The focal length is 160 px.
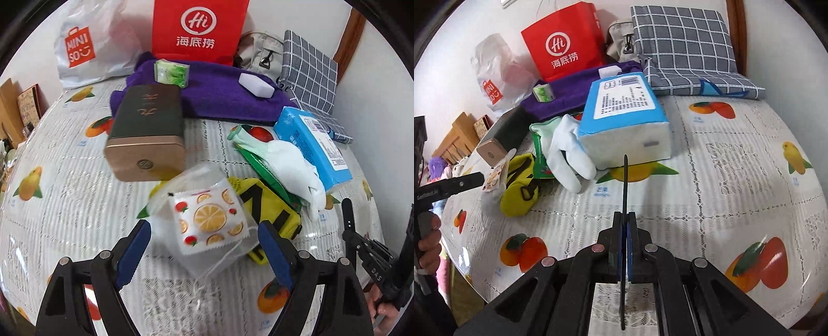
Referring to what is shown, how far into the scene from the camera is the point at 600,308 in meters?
0.098

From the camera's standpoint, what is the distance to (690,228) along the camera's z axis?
126mm

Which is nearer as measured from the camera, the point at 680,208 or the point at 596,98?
the point at 680,208

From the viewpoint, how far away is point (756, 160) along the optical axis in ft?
0.487

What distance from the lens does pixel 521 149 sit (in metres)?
0.267

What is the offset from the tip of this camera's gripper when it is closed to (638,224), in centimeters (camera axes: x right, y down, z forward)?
(1.1, 0.8, 1.1)

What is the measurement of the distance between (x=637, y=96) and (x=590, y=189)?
0.119 m

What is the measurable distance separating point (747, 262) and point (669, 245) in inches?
3.07

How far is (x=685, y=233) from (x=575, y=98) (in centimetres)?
28.4

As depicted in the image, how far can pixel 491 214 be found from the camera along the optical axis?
18.3 centimetres

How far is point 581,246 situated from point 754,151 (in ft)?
0.772

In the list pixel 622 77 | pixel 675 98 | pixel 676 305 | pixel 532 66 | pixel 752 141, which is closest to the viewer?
pixel 676 305

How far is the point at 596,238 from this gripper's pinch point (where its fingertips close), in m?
0.037

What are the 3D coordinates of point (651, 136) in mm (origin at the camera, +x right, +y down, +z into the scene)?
(27, -39, 150)

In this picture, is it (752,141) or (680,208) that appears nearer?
(680,208)

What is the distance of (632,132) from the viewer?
0.145 meters

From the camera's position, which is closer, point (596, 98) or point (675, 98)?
point (596, 98)

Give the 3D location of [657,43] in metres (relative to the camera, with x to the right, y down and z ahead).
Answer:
(0.080, -0.321, 0.282)

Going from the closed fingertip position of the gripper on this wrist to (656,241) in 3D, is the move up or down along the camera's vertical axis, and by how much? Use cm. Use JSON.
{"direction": "down", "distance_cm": 2.0}

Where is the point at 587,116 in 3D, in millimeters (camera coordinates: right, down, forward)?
(-39, -65, 162)

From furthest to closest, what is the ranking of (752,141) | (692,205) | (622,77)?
(622,77)
(752,141)
(692,205)

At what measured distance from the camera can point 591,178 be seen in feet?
0.539

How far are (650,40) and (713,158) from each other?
1.089 feet

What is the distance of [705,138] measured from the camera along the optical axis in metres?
0.186

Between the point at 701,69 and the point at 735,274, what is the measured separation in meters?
0.424

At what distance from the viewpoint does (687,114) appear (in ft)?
0.726

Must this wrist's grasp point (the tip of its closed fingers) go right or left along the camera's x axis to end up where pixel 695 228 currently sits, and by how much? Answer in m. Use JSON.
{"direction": "right", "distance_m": 0.062}
